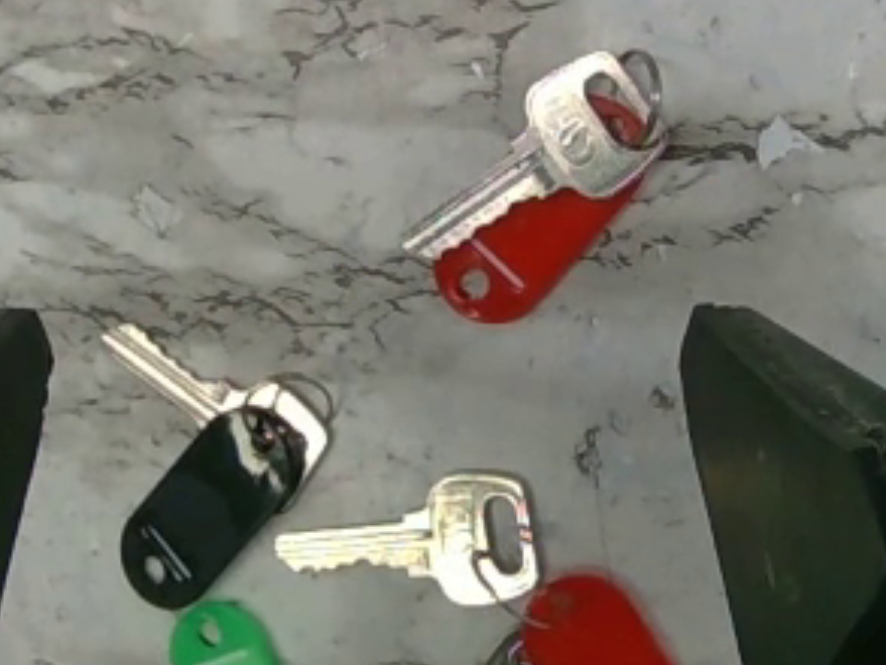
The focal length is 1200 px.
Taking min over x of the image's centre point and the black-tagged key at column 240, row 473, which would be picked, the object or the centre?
The object.

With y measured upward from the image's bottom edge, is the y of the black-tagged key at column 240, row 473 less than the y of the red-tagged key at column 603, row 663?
No.

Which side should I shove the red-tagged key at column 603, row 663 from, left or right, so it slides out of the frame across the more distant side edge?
Right.

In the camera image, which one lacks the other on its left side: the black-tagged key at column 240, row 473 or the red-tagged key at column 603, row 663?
The black-tagged key.

